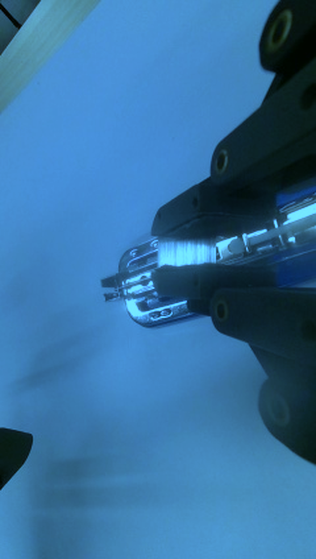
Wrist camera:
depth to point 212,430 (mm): 180
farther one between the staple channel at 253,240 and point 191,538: point 191,538
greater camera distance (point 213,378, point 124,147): point 124,147
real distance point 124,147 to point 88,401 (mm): 205
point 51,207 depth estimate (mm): 263
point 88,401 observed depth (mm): 237
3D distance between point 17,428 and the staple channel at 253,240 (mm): 299
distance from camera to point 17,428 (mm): 291
